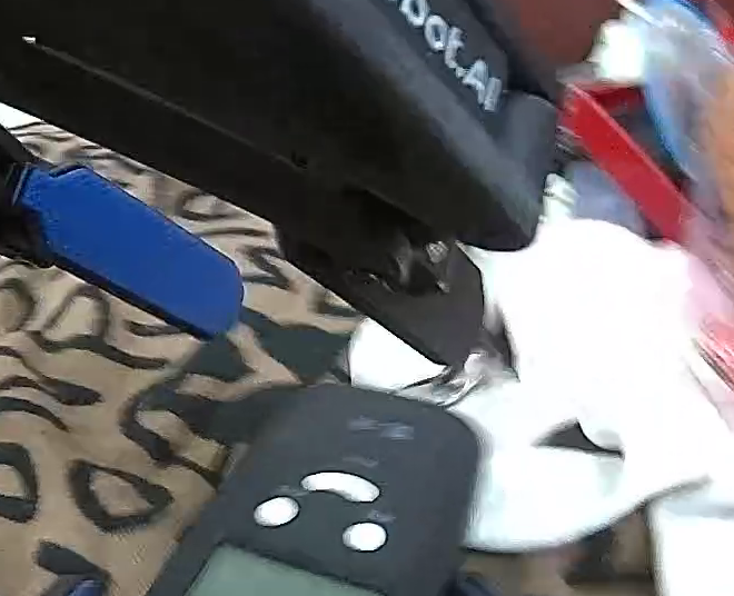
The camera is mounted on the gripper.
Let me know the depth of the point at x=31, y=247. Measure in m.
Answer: 0.142 metres
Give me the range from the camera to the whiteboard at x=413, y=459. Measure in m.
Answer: I don't see a whiteboard.
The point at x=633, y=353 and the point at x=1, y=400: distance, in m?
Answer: 0.169 metres
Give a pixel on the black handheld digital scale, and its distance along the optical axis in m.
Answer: x=298, y=583, 0.116 metres
